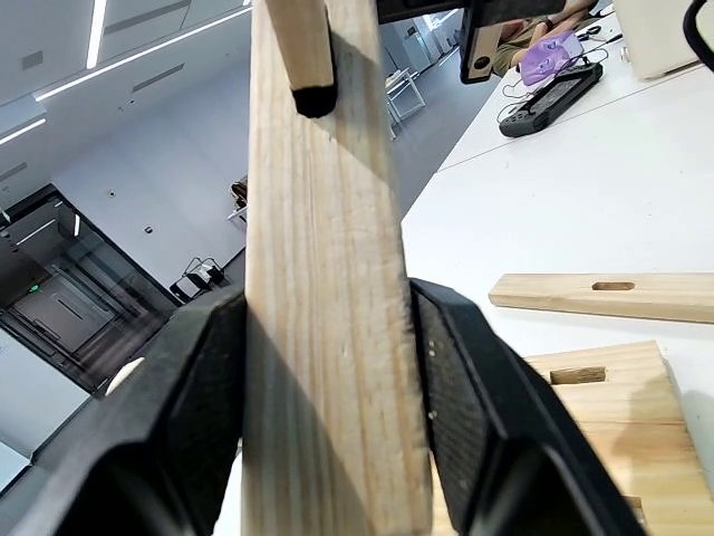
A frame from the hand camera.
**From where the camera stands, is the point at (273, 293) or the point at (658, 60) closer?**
The point at (273, 293).

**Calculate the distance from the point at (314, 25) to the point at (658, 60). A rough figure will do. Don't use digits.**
Sixty-one centimetres.

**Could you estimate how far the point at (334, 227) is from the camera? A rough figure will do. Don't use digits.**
Nine centimetres.

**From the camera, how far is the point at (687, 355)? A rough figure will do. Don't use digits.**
Nineteen centimetres.

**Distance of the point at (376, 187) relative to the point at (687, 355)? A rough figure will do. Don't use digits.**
Twenty-two centimetres.

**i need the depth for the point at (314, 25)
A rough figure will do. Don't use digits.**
Eight centimetres.

